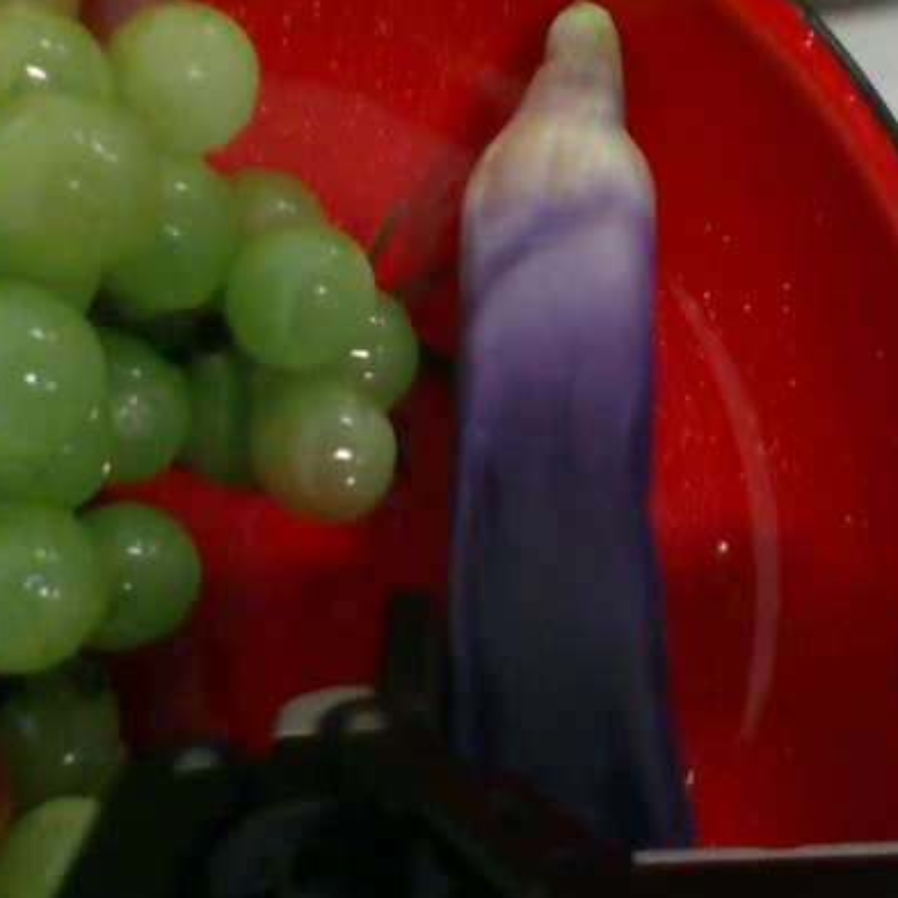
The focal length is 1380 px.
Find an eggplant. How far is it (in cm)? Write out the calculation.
Pixel: (556, 615)
Edge pixels: (460, 434), (650, 423)
Size in the image = sqrt((650 - 460)**2 + (434 - 423)**2) = 190 px
Actual size ~ 2.6 cm
Depth = focal length * actual size / size in the image = 1380 * 2.6 / 190 = 18.9 cm
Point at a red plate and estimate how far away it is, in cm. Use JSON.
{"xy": [842, 444], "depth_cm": 22.0}
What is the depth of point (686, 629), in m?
0.230
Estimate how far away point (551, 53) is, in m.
0.208
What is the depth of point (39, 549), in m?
0.157
